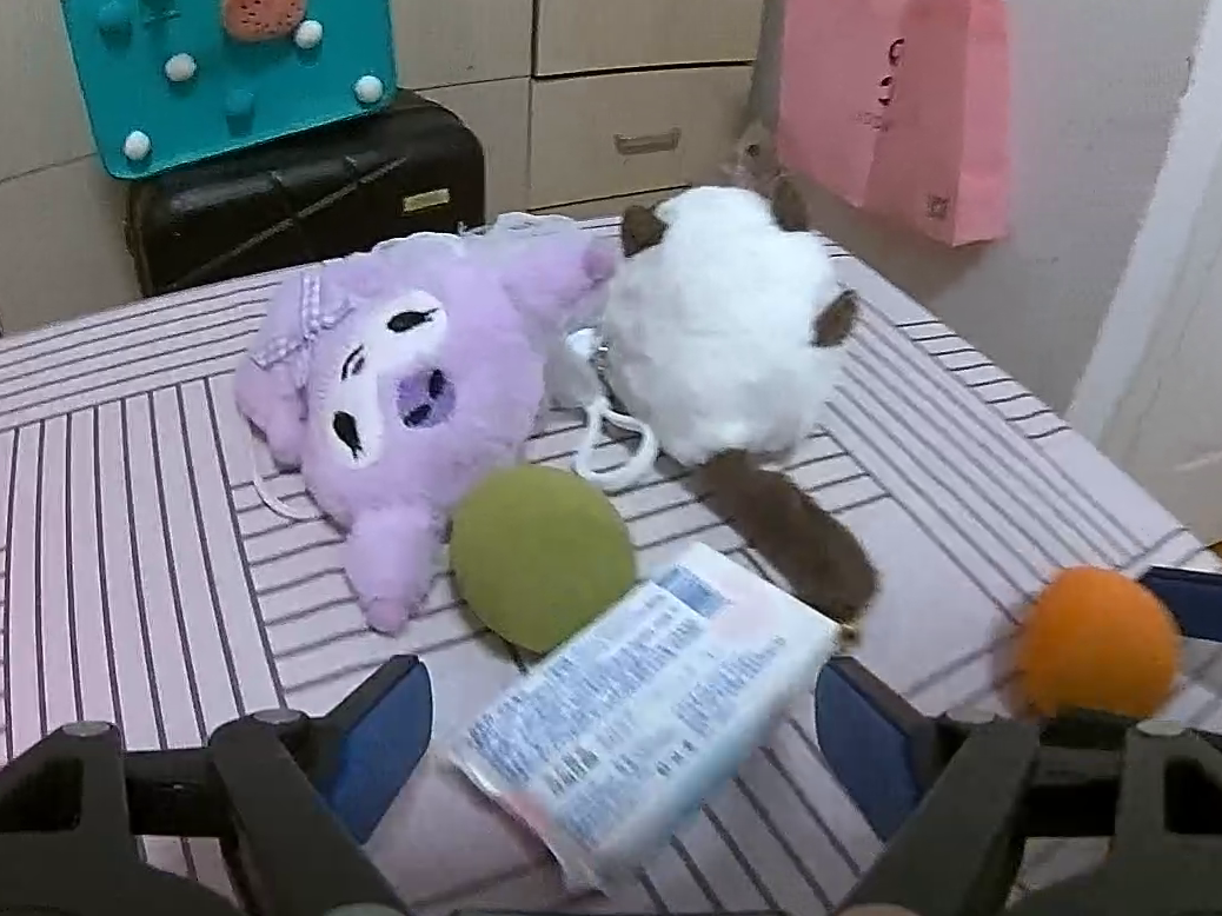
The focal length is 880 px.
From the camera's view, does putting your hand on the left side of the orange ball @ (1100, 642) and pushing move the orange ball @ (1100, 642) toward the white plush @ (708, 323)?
no

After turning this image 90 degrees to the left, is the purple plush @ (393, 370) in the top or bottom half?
bottom

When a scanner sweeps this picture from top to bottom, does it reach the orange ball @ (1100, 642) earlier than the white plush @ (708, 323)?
no

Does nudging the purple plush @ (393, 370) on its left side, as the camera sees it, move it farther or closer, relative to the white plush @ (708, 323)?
closer

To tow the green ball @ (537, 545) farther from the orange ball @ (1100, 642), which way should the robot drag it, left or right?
left

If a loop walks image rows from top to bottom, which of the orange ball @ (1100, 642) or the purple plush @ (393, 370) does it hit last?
the orange ball

